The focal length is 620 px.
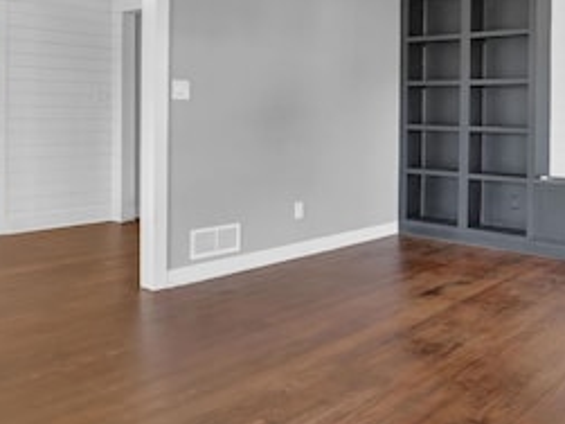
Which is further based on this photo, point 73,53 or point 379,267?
point 73,53

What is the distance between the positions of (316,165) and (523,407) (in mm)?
3118

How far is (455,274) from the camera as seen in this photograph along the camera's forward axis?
4.60 meters

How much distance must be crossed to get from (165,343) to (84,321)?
65 cm

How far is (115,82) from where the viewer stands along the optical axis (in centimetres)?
711

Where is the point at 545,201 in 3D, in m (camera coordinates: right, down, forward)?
(2.23, -0.07, 5.00)

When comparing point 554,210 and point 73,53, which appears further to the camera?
point 73,53

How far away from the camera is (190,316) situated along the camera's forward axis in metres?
3.92

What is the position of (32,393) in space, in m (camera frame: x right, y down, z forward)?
(-0.99, 0.72, 3.02)

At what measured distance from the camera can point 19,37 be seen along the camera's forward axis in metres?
6.41

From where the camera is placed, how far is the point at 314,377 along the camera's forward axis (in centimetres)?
297

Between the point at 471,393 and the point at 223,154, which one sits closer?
the point at 471,393

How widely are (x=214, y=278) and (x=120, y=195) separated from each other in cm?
282

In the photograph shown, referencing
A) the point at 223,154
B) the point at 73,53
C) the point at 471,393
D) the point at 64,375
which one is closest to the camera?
the point at 471,393

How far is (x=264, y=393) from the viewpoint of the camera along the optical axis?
2858 mm

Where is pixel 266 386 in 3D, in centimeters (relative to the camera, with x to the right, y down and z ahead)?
(-3, 73, 292)

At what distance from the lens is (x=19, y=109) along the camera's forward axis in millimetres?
6475

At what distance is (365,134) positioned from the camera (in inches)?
226

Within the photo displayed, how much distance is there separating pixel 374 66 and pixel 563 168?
198 centimetres

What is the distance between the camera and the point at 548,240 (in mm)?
5000

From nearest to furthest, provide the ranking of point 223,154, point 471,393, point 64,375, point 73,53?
point 471,393 < point 64,375 < point 223,154 < point 73,53

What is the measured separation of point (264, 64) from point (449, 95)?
2033mm

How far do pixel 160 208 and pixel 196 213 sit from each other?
0.94ft
